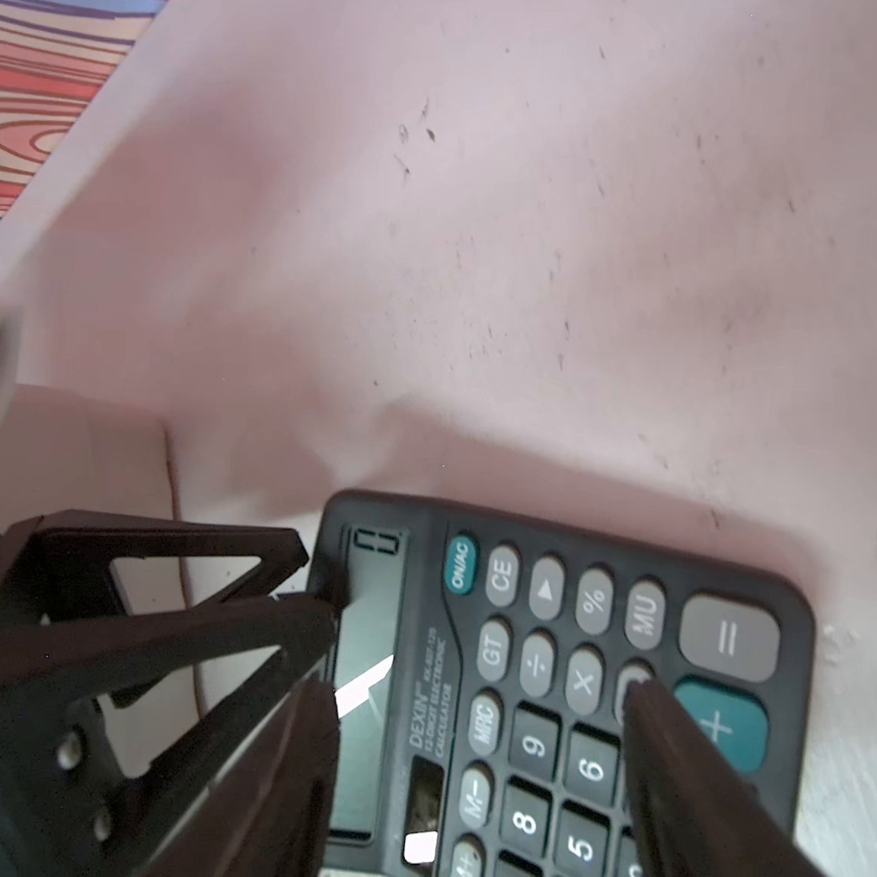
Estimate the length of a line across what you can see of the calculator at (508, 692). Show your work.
Actual size ≈ 15.2 cm
Edge pixels: (332, 679), (806, 715)
Size in the image = √((806 − 332)² + (715 − 679)²) = 475 px
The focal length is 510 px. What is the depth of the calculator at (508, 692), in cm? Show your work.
Depth = focal length × actual size ÷ size in the image = 510 × 15.2 ÷ 475 = 16.3 cm
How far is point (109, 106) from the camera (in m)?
0.35
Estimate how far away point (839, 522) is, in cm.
13.5
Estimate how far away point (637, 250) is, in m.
0.16
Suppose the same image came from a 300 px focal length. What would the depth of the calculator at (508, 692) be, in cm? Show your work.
Depth = focal length × actual size ÷ size in the image = 300 × 15.2 ÷ 475 = 9.6 cm
